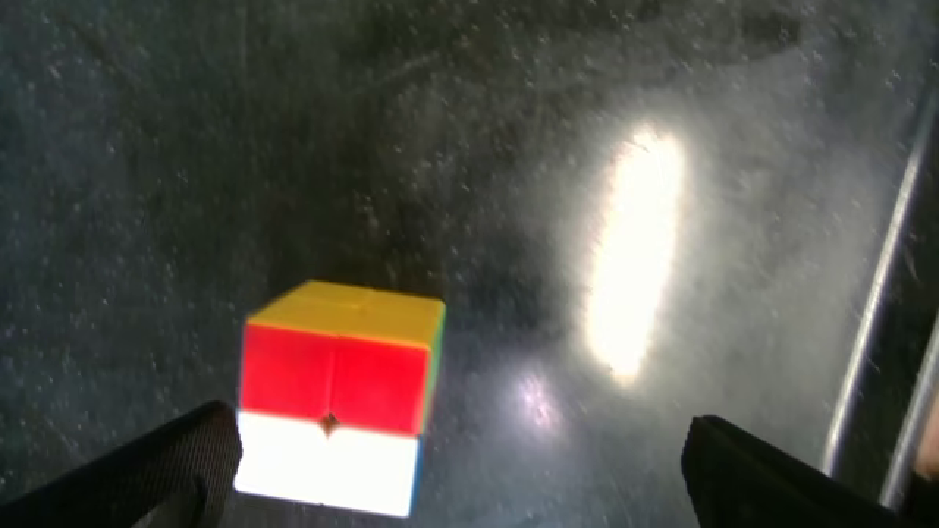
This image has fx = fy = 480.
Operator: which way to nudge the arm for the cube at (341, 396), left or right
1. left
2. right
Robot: 1
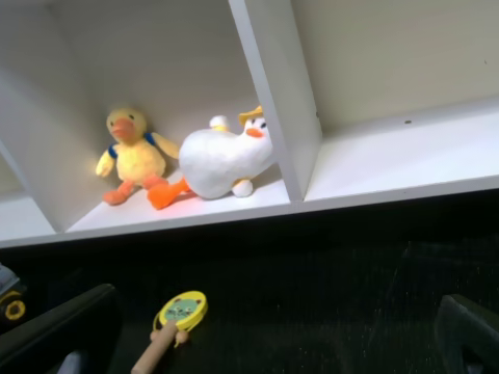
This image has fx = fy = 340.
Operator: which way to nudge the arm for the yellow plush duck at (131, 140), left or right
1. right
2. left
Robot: 2
